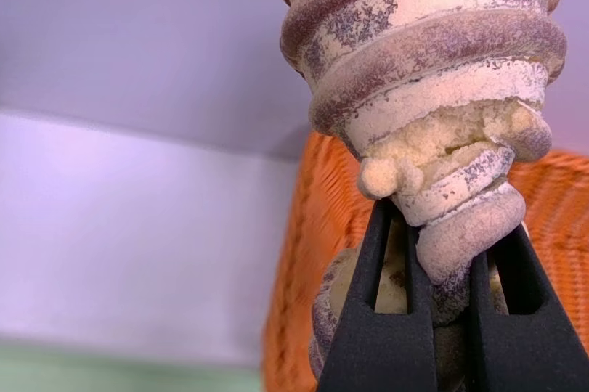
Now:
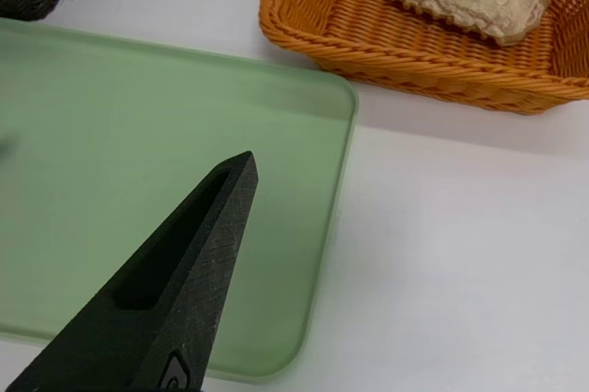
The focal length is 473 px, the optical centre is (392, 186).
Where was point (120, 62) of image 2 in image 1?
[19, 381]
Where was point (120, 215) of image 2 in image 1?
out of view
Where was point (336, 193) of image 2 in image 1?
out of view
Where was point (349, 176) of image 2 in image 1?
out of view
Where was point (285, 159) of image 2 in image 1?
out of view
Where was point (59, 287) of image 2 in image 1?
out of view
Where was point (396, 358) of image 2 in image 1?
out of view
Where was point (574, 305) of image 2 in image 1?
out of view
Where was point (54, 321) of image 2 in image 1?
out of view
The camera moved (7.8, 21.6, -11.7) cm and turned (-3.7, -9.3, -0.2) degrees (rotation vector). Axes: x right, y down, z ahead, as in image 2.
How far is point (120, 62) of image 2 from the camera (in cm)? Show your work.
In image 1: (19, 381)
Lens distortion: small
Corrected for the turn = (19, 381) rotated by (3.7, 9.3, 0.2) degrees = (136, 327)
Parallax in y = 327 - 62 = 265 px
Pixels from centre = 327 - 186 = 141 px
Depth = (focal length * move down - pixels from centre * move ahead) / parallax = (473 * 21.6 - 141 * (-11.7)) / 265 = (10216.8 - (-1649.7)) / 265 = 11866.5 / 265 = 44.8 cm
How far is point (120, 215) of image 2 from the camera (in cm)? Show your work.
In image 1: out of view, so can't triangulate
Estimated depth ≈ 38.1 cm
